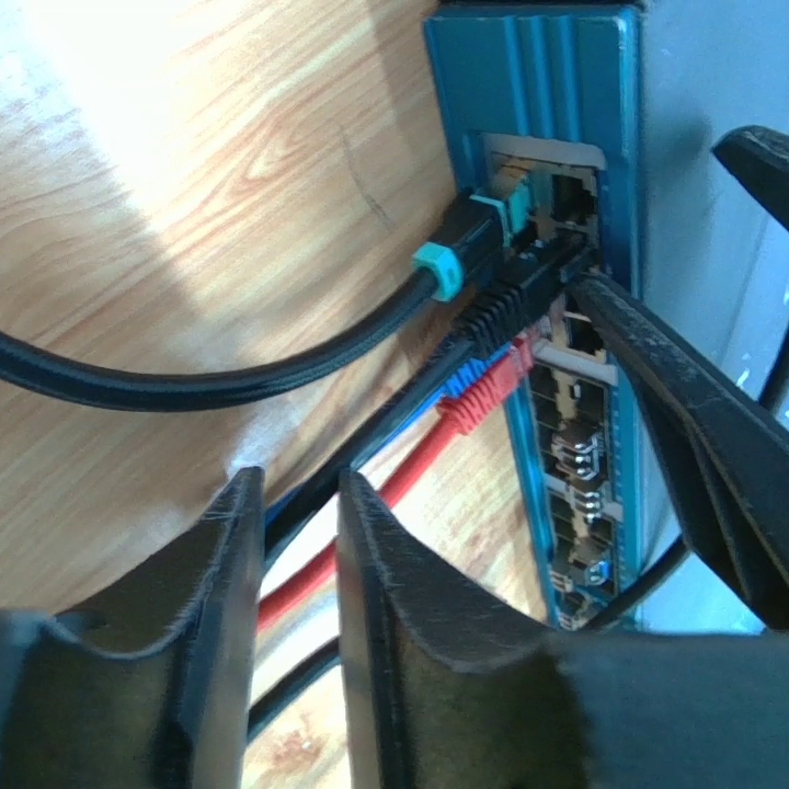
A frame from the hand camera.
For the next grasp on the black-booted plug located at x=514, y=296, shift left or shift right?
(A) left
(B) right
B

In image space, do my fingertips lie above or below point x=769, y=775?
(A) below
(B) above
B

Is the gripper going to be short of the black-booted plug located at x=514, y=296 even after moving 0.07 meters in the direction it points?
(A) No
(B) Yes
A

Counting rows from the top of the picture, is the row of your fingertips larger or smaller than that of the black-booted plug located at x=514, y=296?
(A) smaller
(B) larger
B

